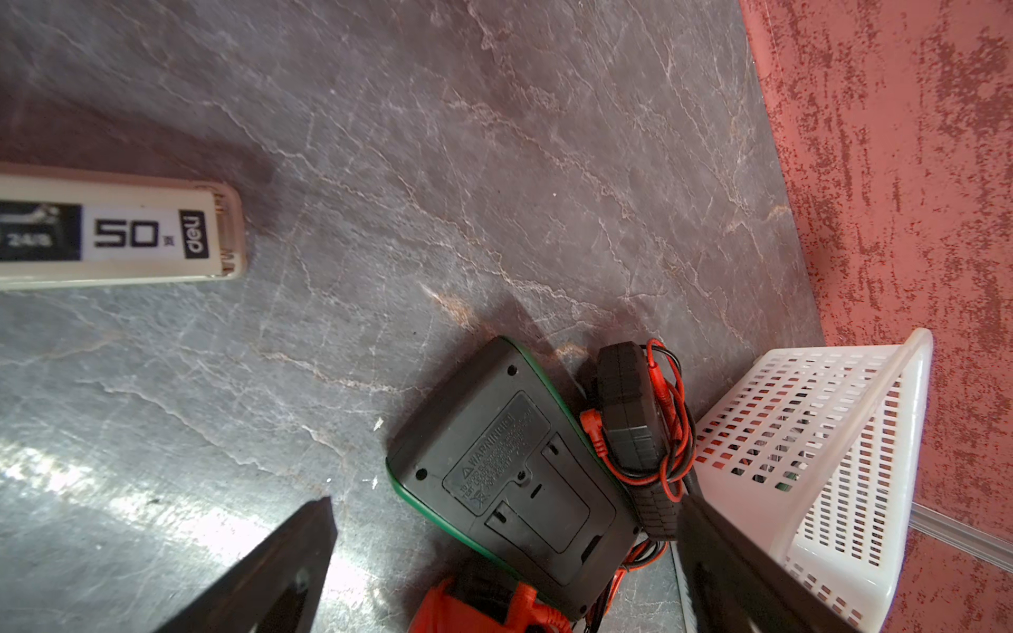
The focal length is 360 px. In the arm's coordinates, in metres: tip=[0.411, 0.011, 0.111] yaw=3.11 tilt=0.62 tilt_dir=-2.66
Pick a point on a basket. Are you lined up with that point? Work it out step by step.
Basket: at (810, 436)
Spot straight below the gripper: (400, 390)
Gap right in the picture ≈ 0.253 m
Gap up in the picture ≈ -0.056 m
Picture right, in the arm's axes = (cos(yaw), sin(yaw)) = (cos(3.11), sin(3.11)) = (-1.000, 0.032)
Picture up, in the arm's axes = (-sin(yaw), cos(yaw)) = (-0.032, -1.000)
Move = gap right × picture right + gap up × picture up = 0.253 × (-1.000, 0.032) + (-0.056) × (-0.032, -1.000) = (-0.251, 0.064) m
Goal = tip + move = (0.411, 0.011) + (-0.251, 0.064) = (0.160, 0.075) m
Length of the move = √((-0.251)² + 0.064²) = 0.259 m
Lined up (within 0.02 m)? 0.259 ≥ 0.02, so no
